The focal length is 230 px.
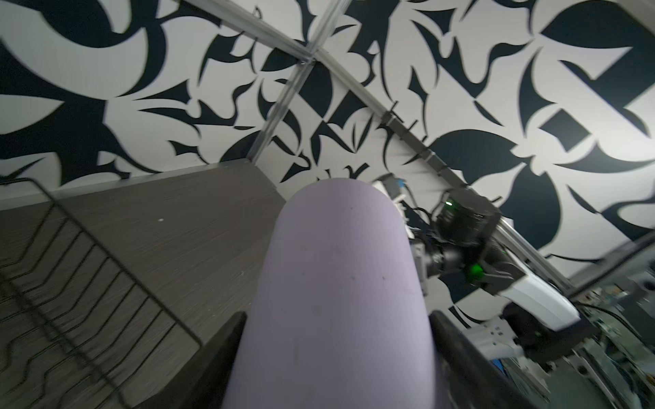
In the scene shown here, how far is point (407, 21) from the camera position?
65.7 cm

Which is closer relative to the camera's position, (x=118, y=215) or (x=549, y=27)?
(x=118, y=215)

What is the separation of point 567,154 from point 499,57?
0.293 meters

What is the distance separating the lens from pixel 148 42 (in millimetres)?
409

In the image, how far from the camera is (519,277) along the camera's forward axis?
34.3cm

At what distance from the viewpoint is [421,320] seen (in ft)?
0.254

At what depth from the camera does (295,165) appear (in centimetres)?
91.3

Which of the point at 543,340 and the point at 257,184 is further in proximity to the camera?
the point at 257,184

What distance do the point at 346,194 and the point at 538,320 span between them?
0.473 meters

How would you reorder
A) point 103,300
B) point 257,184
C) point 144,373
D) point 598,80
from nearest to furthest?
point 144,373, point 103,300, point 598,80, point 257,184

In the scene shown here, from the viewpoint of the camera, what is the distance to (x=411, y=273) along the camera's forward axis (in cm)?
9.1

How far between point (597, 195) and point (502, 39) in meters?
0.447

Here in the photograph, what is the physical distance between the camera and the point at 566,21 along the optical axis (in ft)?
1.740

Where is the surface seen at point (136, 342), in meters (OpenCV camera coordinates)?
(-0.306, 0.211, 0.352)

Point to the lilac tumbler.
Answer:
[336,283]

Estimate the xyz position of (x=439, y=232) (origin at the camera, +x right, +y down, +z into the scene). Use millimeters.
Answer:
(147, 47, 319)

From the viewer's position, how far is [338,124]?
80.6cm

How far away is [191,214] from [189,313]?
0.237m
